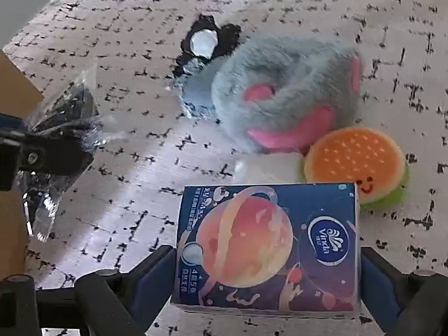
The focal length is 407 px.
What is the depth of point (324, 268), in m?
0.127
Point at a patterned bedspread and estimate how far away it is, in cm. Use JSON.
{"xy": [444, 15], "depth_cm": 33.7}
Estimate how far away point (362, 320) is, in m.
0.200
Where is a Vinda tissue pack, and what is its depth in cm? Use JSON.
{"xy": [268, 249], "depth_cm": 13.4}
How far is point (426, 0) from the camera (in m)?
0.348
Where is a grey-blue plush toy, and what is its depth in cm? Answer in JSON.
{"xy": [287, 94], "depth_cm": 22.7}
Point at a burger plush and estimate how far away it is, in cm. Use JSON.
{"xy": [355, 167], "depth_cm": 22.4}
